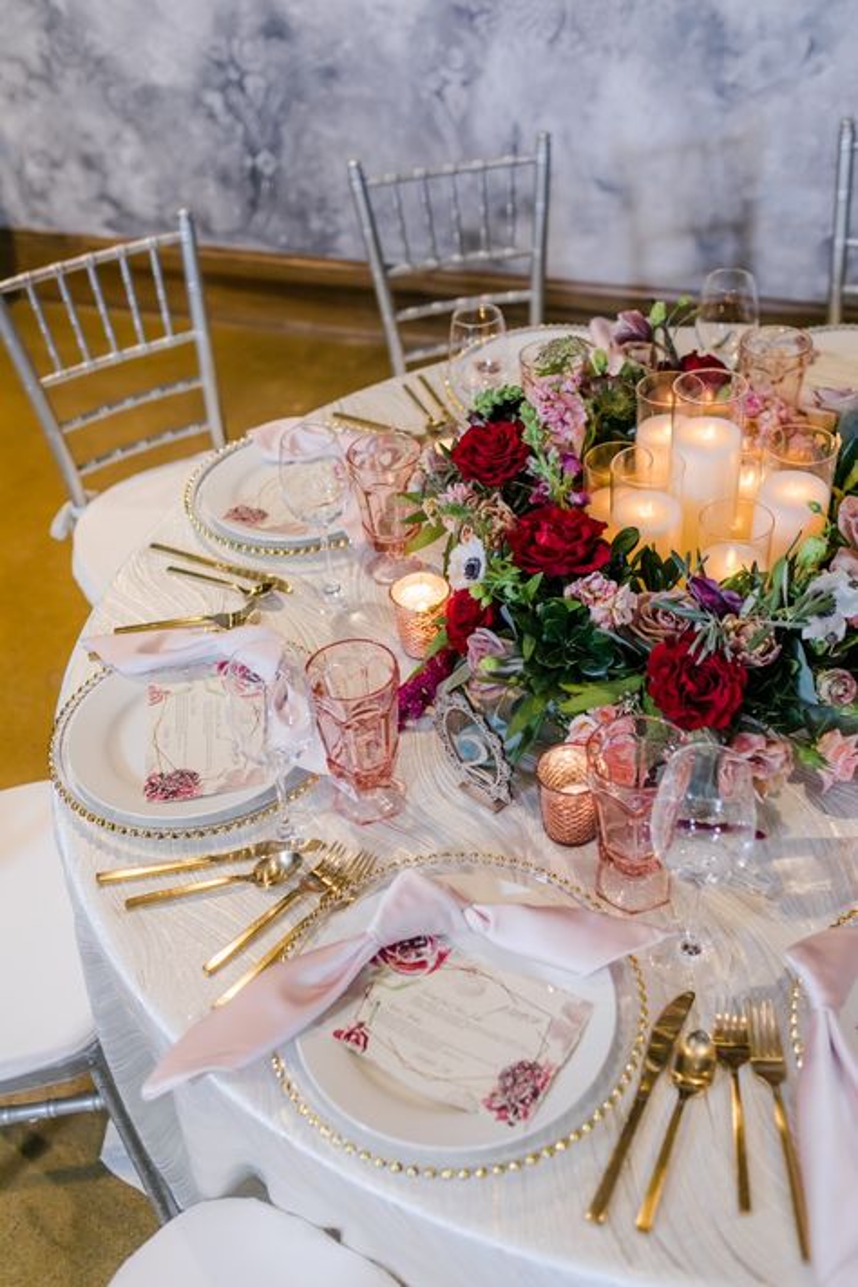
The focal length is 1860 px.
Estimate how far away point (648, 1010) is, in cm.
154.0
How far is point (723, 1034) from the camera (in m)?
1.518
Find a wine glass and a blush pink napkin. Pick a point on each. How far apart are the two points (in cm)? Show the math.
Wine glass: at (701, 837), depth ≈ 157.3 cm
Blush pink napkin: at (346, 958), depth ≈ 156.8 cm
Gap across the image ≈ 31.6 cm
Depth gap = 157.3 - 156.8 = 0.5 cm
Straight-line distance = sqrt(gap across the image^2 + depth gap^2) = sqrt(31.6^2 + 0.5^2) = 31.6 cm
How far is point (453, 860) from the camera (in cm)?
166.5
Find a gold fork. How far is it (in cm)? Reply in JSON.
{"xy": [773, 1079], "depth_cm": 148.9}
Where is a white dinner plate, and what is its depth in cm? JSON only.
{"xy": [419, 1112], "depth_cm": 147.5}
